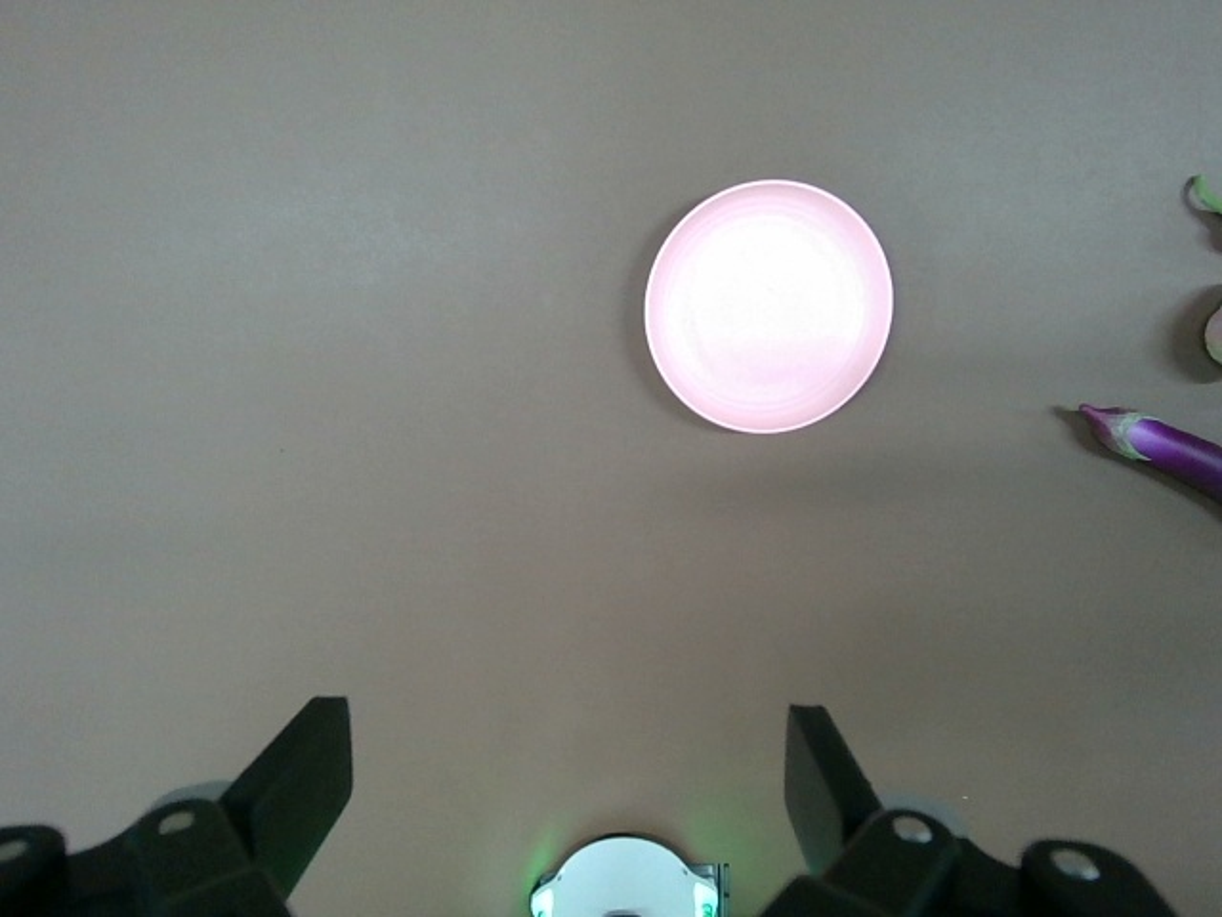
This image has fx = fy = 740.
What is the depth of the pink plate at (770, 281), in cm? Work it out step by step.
Physical size ~ 19.8 cm
Opposite edges: (678, 396), (858, 216)
Apparent size = sqrt((858 - 678)**2 + (396 - 216)**2) = 255 px
Distance from the camera = focal length * physical size / apparent size = 740 * 19.8 / 255 = 57.5 cm
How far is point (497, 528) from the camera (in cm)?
66.4
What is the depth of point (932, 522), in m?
0.66
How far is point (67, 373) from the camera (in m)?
0.63
